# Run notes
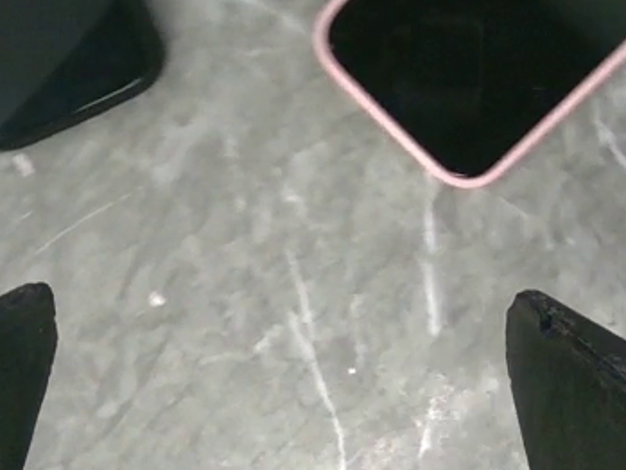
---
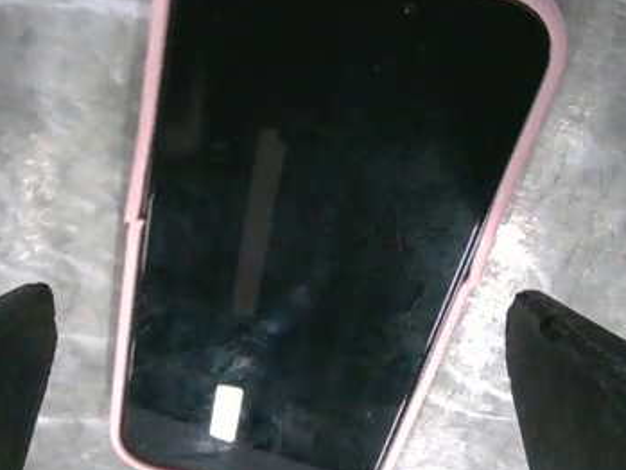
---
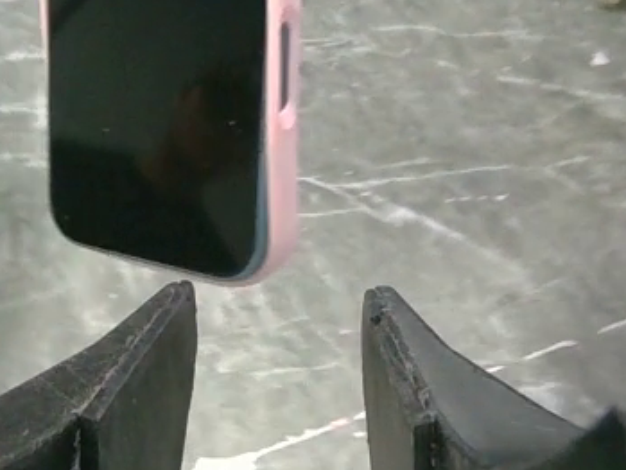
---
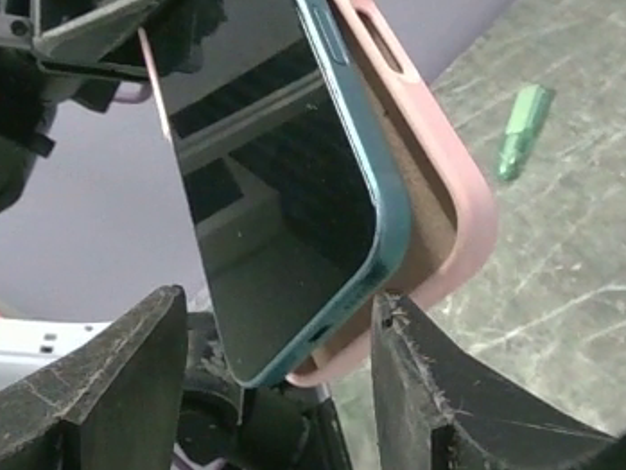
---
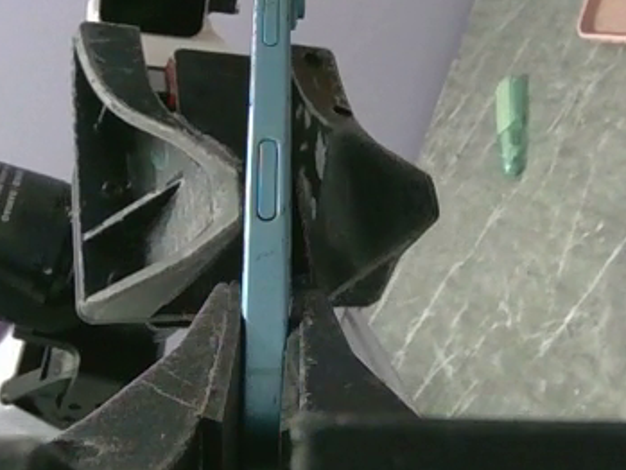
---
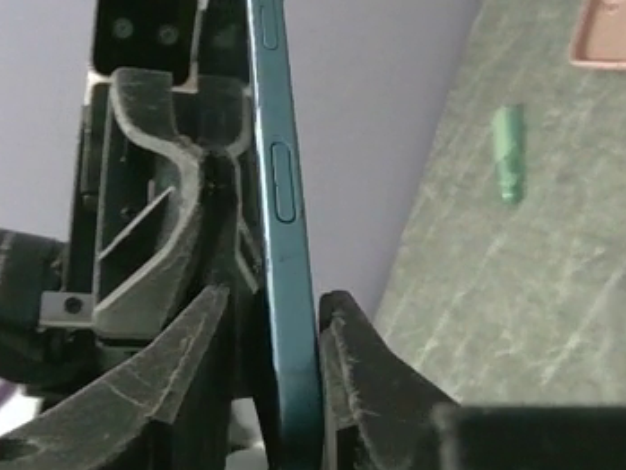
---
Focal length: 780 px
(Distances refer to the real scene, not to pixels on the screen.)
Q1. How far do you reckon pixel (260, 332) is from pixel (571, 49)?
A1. approx 50.0 centimeters

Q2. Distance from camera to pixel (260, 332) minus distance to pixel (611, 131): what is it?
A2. I'd say -36.7 centimeters.

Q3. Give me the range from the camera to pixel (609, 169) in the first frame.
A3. 25.0 centimeters.

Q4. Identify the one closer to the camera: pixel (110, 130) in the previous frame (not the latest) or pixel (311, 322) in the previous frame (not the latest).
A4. Pixel (311, 322) in the previous frame (not the latest), by the look of it.

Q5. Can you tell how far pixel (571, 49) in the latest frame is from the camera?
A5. Close to 56.8 centimeters.

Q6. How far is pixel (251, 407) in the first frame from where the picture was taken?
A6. About 28.5 centimeters from the camera.

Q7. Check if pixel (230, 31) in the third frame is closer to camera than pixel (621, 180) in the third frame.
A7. Yes.

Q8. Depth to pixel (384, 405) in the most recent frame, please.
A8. 8.9 centimeters, roughly.

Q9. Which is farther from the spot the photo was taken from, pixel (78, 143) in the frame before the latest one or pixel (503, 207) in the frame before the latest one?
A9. I think pixel (503, 207) in the frame before the latest one.

